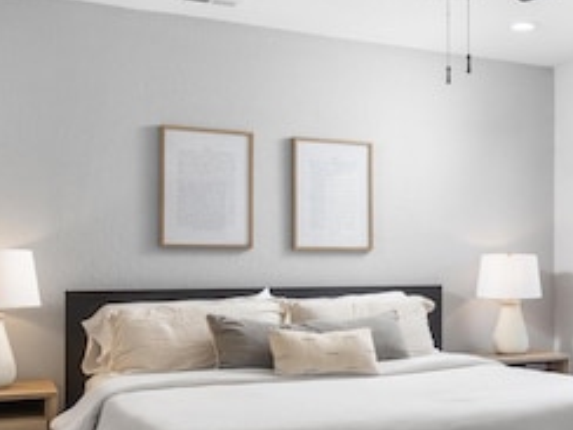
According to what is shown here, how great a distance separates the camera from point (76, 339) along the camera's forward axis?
462 cm

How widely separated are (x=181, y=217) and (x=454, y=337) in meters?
1.87

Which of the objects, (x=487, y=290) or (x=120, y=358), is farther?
(x=487, y=290)

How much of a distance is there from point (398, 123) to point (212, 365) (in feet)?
6.53

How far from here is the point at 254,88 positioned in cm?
510

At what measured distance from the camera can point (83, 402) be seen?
3.87m

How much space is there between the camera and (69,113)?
480 centimetres

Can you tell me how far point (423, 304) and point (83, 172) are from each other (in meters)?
1.96

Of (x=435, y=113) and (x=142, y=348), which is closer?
(x=142, y=348)

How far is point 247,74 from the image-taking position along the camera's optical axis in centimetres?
509

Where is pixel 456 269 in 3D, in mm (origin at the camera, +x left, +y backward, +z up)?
(-1101, -5490, -349)

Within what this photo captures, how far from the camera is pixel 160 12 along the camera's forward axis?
16.2 feet

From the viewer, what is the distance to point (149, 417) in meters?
3.14

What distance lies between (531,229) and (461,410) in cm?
294

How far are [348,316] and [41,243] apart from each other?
159 centimetres

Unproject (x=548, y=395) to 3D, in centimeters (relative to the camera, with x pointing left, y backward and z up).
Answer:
(-101, -318, -70)

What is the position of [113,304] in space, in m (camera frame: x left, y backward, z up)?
(0.85, -4.67, -0.46)

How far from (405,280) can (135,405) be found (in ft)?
7.71

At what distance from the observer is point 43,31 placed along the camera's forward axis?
4.77 metres

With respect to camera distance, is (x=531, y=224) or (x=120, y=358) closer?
(x=120, y=358)

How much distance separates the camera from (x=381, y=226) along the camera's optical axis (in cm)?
532
